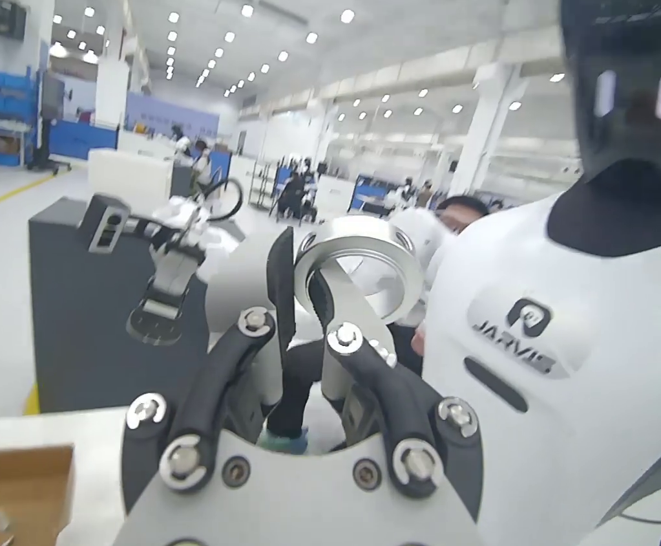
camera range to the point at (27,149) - 186.9 inches
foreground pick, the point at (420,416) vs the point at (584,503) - the point at (420,416)
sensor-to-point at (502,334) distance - 11.6 inches
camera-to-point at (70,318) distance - 39.7 inches
